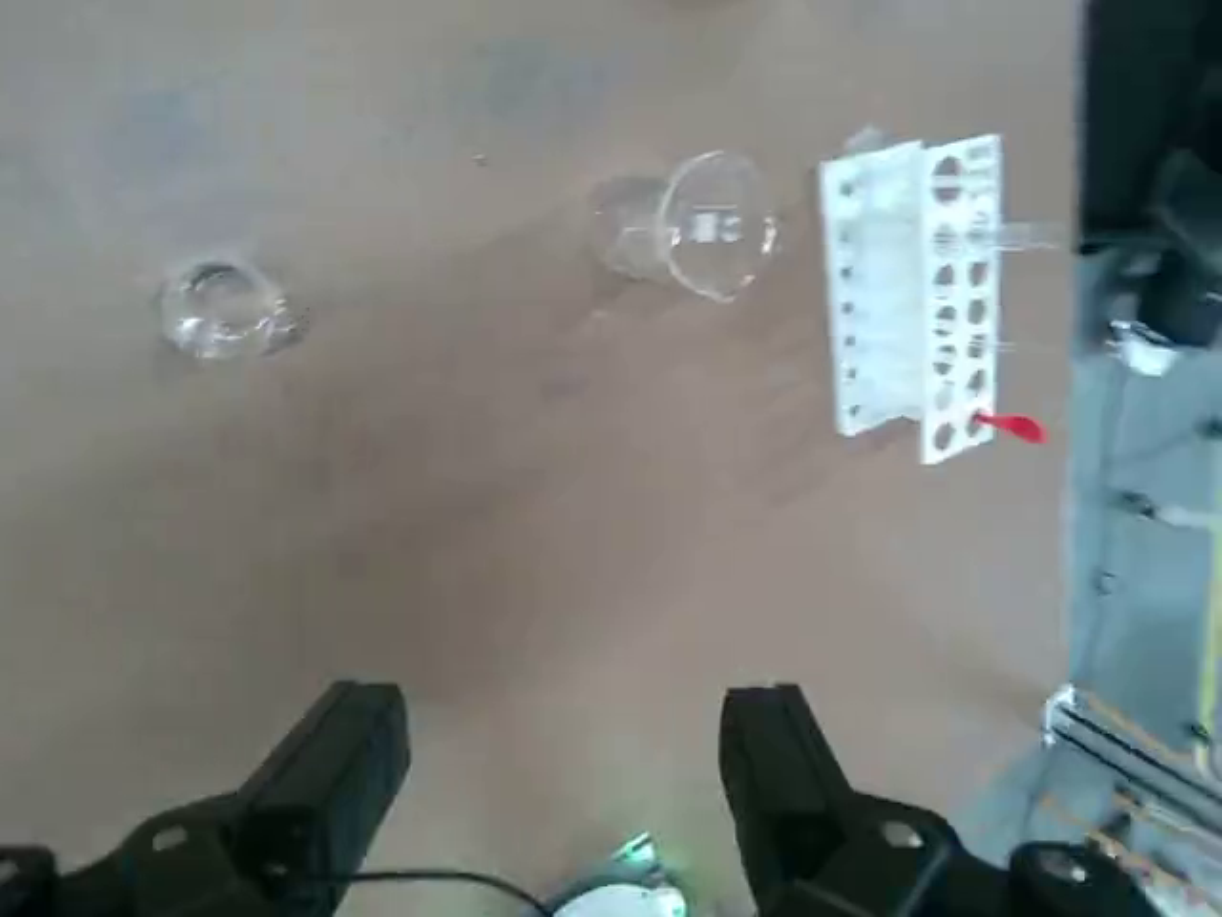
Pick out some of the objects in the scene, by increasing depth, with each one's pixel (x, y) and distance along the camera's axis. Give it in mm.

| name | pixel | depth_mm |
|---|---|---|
| clear plastic cup | [210, 310] | 398 |
| clear plastic cup | [709, 228] | 462 |
| white test tube rack | [913, 230] | 499 |

